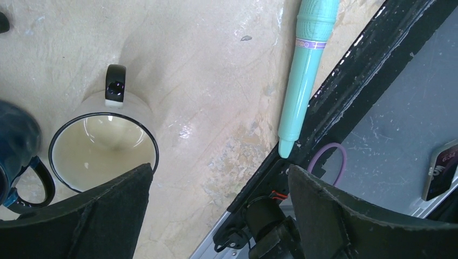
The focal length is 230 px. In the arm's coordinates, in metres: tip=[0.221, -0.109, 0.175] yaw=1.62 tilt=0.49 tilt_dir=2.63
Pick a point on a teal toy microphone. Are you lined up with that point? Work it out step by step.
Teal toy microphone: at (317, 15)
Where the gripper would land: (188, 97)
Offset right in the image ~ 0.145 m
Offset up in the image ~ 0.096 m
Image right, in the arm's axes = (cos(yaw), sin(yaw)) = (cos(1.62), sin(1.62)) = (-0.049, 0.999)
Image up, in the arm's axes = (-sin(yaw), cos(yaw)) = (-0.999, -0.049)
Move = offset right * image right + offset up * image up = 0.145 * (-0.049, 0.999) + 0.096 * (-0.999, -0.049) = (-0.103, 0.140) m
New position = tip + move = (0.221, -0.109) + (-0.103, 0.140) = (0.118, 0.031) m
Length of the move = sqrt((-0.103)**2 + 0.140**2) = 0.174 m
Lined up (within 0.02 m)? 0.174 >= 0.02, so no
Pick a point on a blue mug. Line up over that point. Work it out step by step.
Blue mug: at (19, 128)
Where the gripper would land: (188, 97)
Offset right in the image ~ -0.169 m
Offset up in the image ~ -0.009 m
Image right, in the arm's axes = (cos(yaw), sin(yaw)) = (cos(1.62), sin(1.62)) = (-0.049, 0.999)
Image up, in the arm's axes = (-sin(yaw), cos(yaw)) = (-0.999, -0.049)
Move = offset right * image right + offset up * image up = -0.169 * (-0.049, 0.999) + (-0.009) * (-0.999, -0.049) = (0.017, -0.168) m
New position = tip + move = (0.221, -0.109) + (0.017, -0.168) = (0.238, -0.277) m
Length of the move = sqrt(0.017**2 + (-0.168)**2) = 0.169 m
Lined up already (within 0.02 m)? 0.169 >= 0.02, so no
